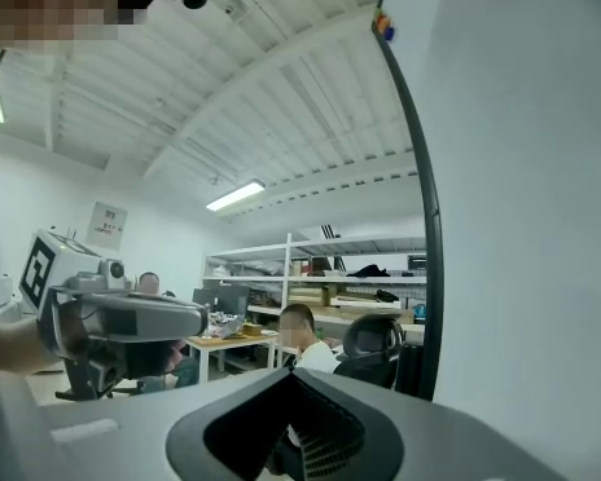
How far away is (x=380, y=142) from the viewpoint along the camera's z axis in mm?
1987

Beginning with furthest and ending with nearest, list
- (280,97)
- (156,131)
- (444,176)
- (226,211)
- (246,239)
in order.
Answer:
(246,239), (226,211), (156,131), (280,97), (444,176)

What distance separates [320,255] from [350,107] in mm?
1764

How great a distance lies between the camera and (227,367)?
86.70 inches

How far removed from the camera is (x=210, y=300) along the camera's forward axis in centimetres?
246.5

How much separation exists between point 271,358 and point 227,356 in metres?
1.017

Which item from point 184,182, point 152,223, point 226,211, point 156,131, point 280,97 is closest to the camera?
point 280,97

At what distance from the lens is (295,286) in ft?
7.187

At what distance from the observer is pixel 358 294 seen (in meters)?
1.902

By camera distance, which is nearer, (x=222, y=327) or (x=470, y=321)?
(x=470, y=321)

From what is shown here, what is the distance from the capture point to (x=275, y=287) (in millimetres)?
4364

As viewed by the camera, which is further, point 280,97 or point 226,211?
point 226,211

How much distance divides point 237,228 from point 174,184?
4.918 feet

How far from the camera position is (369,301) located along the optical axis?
66.28 inches

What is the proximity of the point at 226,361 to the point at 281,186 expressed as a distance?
2701 mm

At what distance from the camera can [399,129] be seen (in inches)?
69.45

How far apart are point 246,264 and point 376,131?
10.176 feet

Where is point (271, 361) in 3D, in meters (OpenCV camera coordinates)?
(-0.320, 1.332, 1.883)

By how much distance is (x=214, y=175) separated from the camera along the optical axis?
105.30 inches

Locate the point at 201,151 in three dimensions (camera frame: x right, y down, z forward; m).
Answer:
(-1.212, -1.143, 2.238)

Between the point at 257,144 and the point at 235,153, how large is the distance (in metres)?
0.330

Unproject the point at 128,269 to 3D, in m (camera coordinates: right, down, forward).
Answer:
(-2.318, 0.309, 2.097)

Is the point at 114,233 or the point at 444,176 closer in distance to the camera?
the point at 444,176
